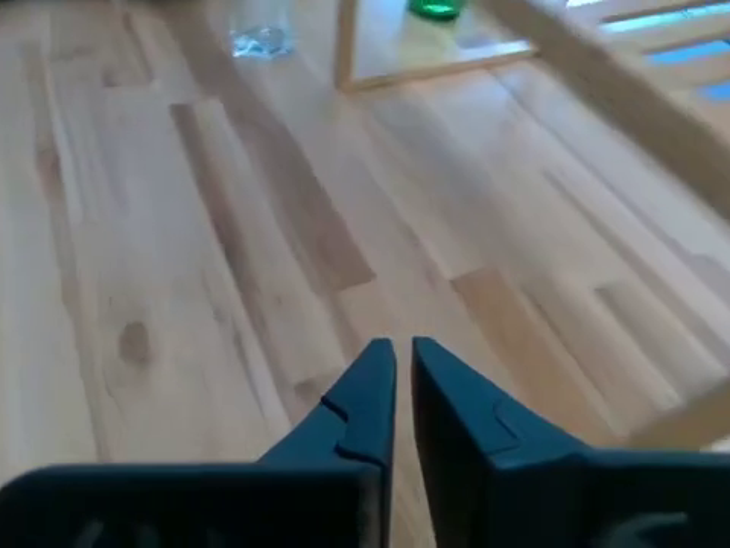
Q: depth from camera for the spot at (683, 127)
Options: 18.2 cm | 8.5 cm
A: 18.2 cm
Q: Work out whether the spot at (440, 442) or the spot at (704, 224) is the more distant one.
Options: the spot at (440, 442) | the spot at (704, 224)
A: the spot at (704, 224)
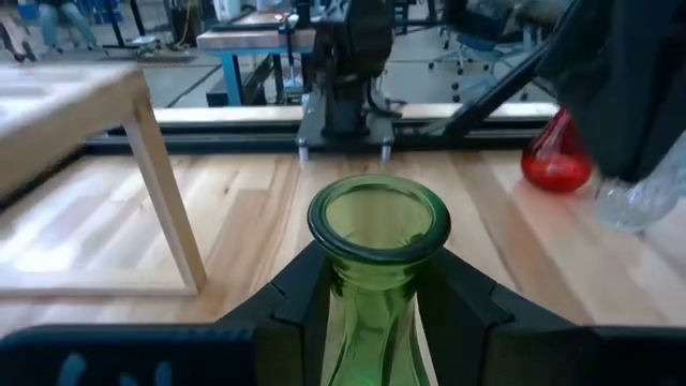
Q: depth from camera for the spot at (310, 43)
Options: 135.2 cm | 546.4 cm | 271.8 cm | 1098.6 cm
A: 135.2 cm
Q: Work out whether the spot at (557, 48) or the spot at (502, 267) is the more distant one.
Options: the spot at (557, 48) | the spot at (502, 267)
A: the spot at (502, 267)
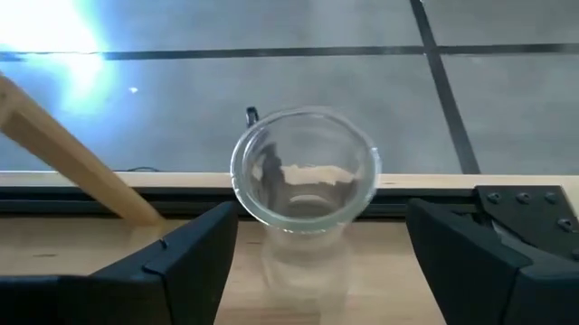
Q: depth from camera for the spot at (375, 43)
Options: 82.1 cm | 169.9 cm
A: 169.9 cm
Q: Work out whether the spot at (412, 106) or the spot at (440, 48) is the more distant one.
Options: the spot at (412, 106) | the spot at (440, 48)
A: the spot at (440, 48)
